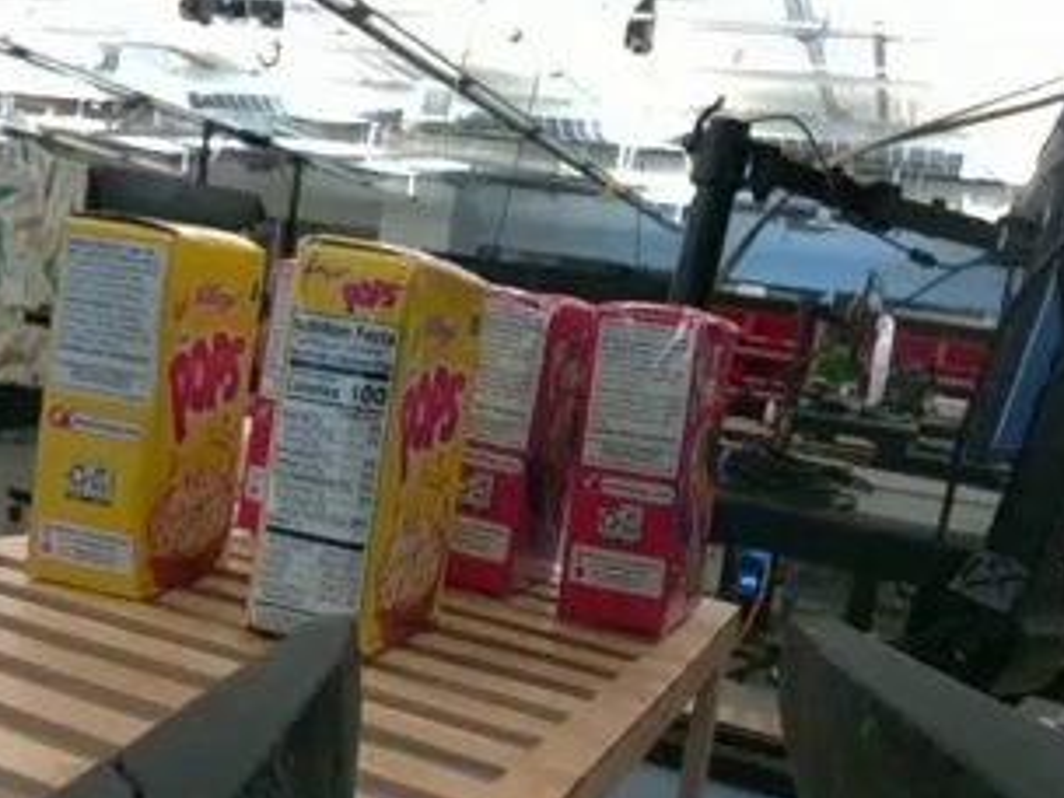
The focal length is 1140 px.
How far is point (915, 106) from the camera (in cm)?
460.4
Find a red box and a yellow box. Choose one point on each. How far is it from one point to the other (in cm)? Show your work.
Red box: pixel (659, 348), depth ≈ 41.4 cm
Yellow box: pixel (155, 320), depth ≈ 35.8 cm
Gap across the image ≈ 16.8 cm
Depth gap = 41.4 - 35.8 = 5.6 cm
Distance = √(gap across the image² + depth gap²) = √(16.8² + 5.6²) = 17.7 cm
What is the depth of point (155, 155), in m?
5.156
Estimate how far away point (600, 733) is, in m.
0.318
